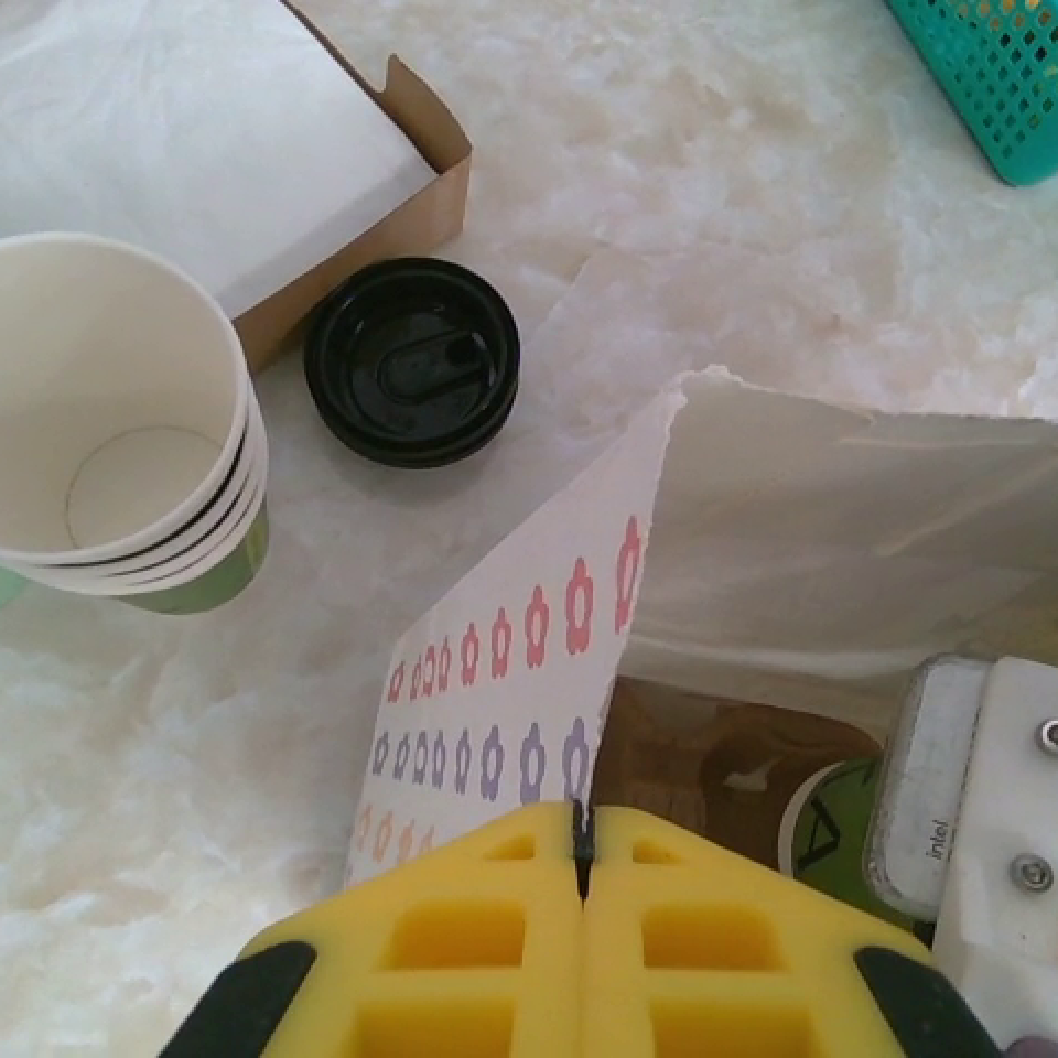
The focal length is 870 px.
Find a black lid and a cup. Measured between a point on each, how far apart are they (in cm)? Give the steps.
Black lid: pixel (413, 342), depth ≈ 38.4 cm
Cup: pixel (71, 380), depth ≈ 27.0 cm
Offset in the image plane ≈ 9.3 cm
Depth offset = 38.4 - 27.0 = 11.4 cm
Straight-line distance = √(offset in the image plane² + depth offset²) = √(9.3² + 11.4²) = 14.7 cm
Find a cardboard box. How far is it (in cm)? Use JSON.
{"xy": [428, 219], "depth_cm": 38.4}
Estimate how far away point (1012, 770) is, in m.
0.126
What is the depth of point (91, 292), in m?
0.238
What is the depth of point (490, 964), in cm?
7.3
